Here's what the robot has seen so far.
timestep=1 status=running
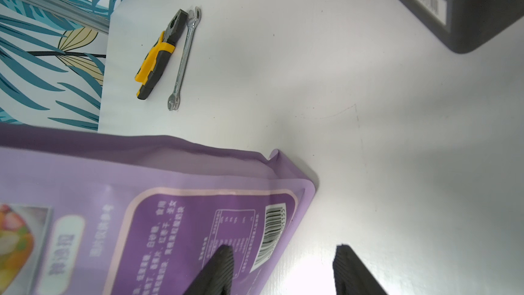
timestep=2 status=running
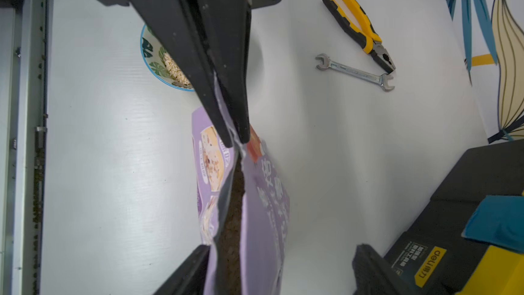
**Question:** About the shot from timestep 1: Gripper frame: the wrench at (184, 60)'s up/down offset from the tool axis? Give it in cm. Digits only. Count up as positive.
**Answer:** 4.8

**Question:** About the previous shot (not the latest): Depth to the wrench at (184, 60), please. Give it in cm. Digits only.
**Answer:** 31.4

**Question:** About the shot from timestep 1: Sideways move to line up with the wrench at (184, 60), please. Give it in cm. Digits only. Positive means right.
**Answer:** -15.4

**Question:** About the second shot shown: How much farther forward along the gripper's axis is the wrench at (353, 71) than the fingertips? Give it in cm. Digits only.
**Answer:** 30.9

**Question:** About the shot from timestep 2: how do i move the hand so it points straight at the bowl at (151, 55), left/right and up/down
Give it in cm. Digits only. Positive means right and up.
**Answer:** (-16.7, 6.1)

